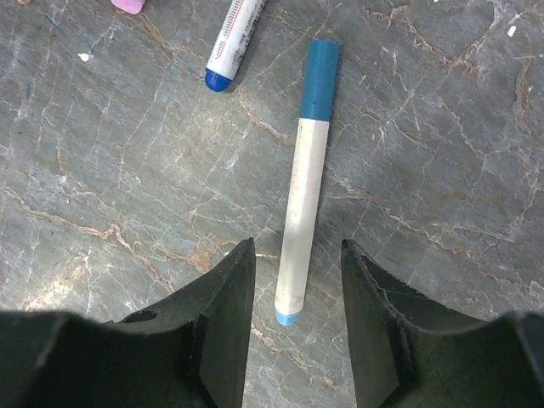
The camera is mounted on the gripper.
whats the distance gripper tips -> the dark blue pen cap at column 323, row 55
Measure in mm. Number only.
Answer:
76
